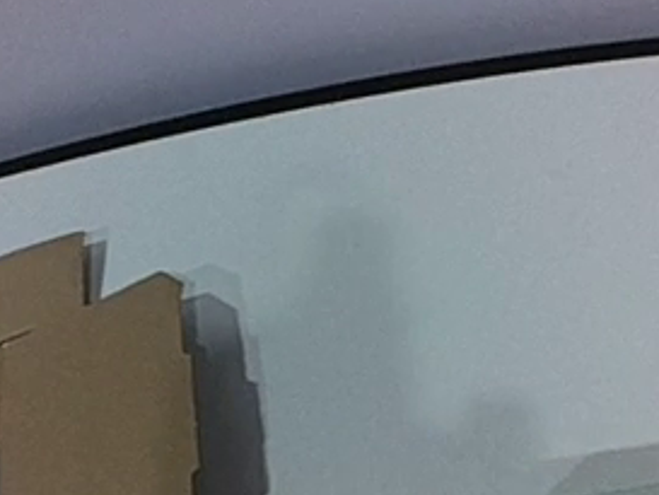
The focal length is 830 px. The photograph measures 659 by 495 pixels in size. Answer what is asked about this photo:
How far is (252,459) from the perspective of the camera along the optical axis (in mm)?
354

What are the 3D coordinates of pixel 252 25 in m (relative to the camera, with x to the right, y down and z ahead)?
(-0.047, -0.136, 0.492)

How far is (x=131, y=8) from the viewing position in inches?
18.79

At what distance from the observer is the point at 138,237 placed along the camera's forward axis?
46.1cm

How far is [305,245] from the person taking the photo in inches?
16.75

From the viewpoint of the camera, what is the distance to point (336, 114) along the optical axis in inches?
19.13

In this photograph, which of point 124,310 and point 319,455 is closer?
point 319,455

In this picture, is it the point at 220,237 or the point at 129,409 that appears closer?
the point at 129,409

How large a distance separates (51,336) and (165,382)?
0.090 m

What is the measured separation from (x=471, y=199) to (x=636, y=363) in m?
0.125

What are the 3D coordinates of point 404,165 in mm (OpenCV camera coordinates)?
(40, -45, 446)

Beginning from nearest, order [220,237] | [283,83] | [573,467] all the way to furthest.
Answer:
[573,467] < [220,237] < [283,83]

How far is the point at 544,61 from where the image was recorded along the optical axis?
1.635 feet

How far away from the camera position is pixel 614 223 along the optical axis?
0.390 metres

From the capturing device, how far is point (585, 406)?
1.092ft

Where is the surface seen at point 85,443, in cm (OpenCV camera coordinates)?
(-11.8, 9.2, 37.7)

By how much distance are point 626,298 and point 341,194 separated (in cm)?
16.0

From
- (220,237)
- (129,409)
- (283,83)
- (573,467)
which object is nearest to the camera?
(573,467)

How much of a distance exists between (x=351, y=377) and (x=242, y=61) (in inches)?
9.33

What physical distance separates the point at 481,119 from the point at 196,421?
8.92 inches

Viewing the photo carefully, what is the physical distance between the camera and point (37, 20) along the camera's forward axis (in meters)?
0.480

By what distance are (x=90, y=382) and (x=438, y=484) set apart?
182 millimetres

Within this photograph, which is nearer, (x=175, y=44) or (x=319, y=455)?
(x=319, y=455)
